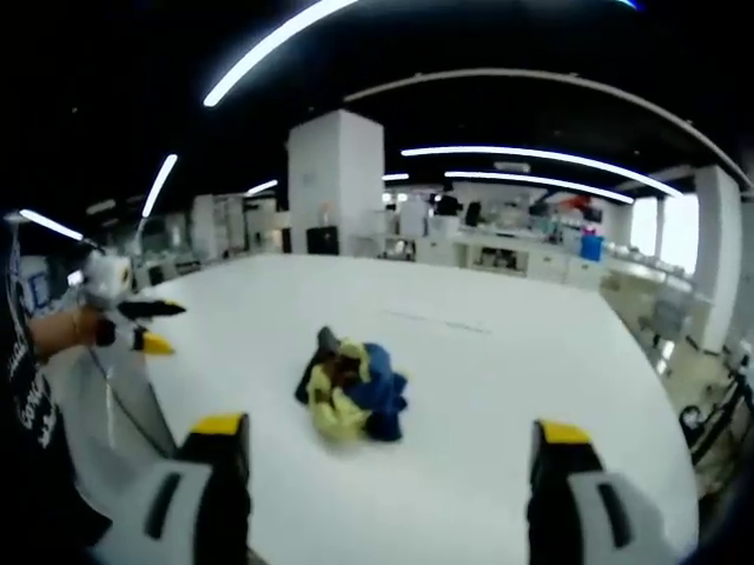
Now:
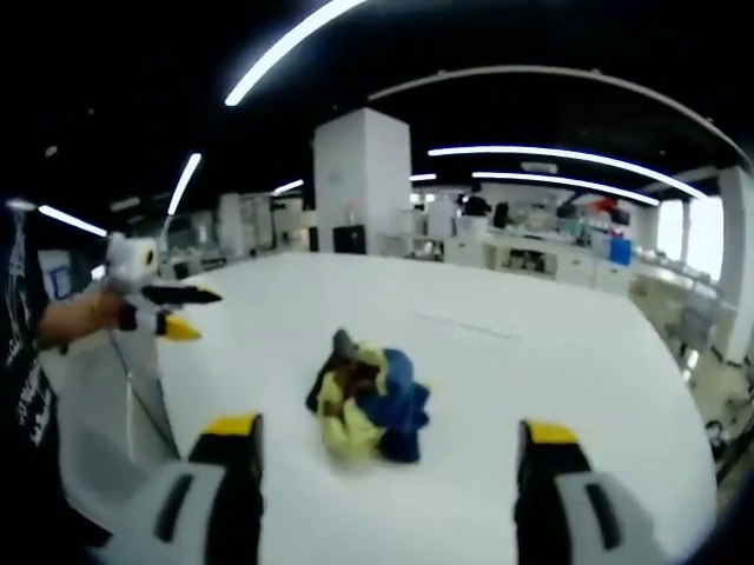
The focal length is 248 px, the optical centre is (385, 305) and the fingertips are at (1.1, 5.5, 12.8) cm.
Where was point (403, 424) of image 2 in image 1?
[385, 408]
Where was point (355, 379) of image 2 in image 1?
[340, 370]
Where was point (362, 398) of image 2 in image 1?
[347, 386]
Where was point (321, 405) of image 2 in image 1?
[311, 393]
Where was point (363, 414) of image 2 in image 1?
[349, 400]
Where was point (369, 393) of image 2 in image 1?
[354, 382]
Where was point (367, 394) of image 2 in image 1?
[352, 383]
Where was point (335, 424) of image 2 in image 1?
[326, 409]
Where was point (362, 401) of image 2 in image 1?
[348, 389]
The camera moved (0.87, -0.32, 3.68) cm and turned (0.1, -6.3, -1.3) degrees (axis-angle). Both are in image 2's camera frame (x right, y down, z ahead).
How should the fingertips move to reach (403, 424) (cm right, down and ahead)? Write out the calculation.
Match in image 1: (385, 408)
Lens distortion: too large to triangulate
Estimated depth ≈ 23.7 cm
Right of the camera ≈ 1.9 cm
Down from the camera ≈ 12.4 cm
From the fingertips = (right, down, depth) - fingertips = (1.9, 12.4, 23.7) - (1.1, 5.5, 12.8) = (0.8, 6.9, 10.9) cm
Between the fingers? no
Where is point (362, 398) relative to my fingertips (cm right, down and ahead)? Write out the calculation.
Match in image 1: (347, 386)
Lens distortion: too large to triangulate
Estimated depth ≈ 26.4 cm
Right of the camera ≈ -2.6 cm
Down from the camera ≈ 10.4 cm
From the fingertips = (right, down, depth) - fingertips = (-2.6, 10.4, 26.4) - (1.1, 5.5, 12.8) = (-3.7, 4.9, 13.6) cm
Between the fingers? no
